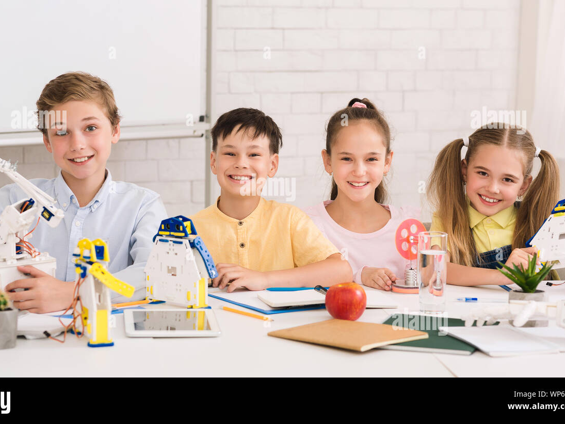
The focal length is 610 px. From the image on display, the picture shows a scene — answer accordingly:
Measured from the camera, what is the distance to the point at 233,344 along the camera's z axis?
45.9 inches

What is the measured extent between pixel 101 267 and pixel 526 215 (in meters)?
1.43

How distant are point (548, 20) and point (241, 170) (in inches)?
101

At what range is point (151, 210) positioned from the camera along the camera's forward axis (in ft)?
6.05

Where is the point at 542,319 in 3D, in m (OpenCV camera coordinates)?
(0.54, 0.22, 1.28)

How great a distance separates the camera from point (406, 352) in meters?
1.13

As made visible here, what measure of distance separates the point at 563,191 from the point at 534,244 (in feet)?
6.32

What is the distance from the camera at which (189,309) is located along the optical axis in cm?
135

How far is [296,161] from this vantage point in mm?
3610

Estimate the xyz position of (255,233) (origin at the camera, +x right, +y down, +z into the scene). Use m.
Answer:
(-0.08, 0.07, 1.90)

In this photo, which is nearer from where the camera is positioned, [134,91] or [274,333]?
[274,333]

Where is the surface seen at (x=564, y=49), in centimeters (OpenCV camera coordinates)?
(148, -86, 326)

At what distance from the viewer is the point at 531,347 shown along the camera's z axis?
1138 millimetres

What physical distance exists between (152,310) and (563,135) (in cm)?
269

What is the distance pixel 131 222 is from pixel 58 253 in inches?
9.3

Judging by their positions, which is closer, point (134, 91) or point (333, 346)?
point (333, 346)

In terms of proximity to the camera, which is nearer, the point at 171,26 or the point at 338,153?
the point at 338,153

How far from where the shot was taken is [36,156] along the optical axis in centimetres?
308

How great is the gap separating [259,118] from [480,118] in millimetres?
2270

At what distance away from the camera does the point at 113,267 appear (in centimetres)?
178

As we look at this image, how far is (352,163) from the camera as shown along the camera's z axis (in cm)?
200

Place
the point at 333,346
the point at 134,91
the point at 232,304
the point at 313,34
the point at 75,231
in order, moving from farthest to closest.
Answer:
the point at 313,34 → the point at 134,91 → the point at 75,231 → the point at 232,304 → the point at 333,346

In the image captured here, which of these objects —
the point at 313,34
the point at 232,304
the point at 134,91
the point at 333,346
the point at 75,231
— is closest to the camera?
the point at 333,346
